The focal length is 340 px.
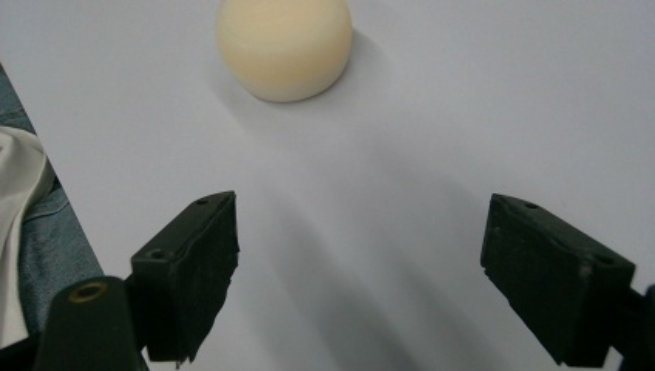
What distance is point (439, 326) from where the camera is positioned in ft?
0.42

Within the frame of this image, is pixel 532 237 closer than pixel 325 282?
Yes

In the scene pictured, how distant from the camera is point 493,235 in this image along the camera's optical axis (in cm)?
8.9

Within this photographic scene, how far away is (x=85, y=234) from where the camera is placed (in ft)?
0.51

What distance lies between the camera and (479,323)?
12.8 cm

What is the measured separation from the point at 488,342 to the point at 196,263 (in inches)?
4.40

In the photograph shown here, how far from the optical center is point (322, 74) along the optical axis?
16.1 centimetres

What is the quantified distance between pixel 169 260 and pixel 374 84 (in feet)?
0.45

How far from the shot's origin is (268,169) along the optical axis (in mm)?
161

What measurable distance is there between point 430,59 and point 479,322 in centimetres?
12.7

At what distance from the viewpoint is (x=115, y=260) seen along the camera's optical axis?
0.15m

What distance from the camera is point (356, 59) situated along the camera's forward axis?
0.591ft

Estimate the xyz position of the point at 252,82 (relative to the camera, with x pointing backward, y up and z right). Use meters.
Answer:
(-0.161, 0.049, -0.036)

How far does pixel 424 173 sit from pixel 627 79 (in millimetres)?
118

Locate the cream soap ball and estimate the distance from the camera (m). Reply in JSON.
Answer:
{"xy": [283, 47], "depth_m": 0.149}

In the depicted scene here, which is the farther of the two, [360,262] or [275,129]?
[275,129]

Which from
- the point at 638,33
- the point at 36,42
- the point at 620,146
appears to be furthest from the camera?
the point at 36,42

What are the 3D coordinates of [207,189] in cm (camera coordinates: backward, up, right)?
(-16.1, -0.2, -5.7)
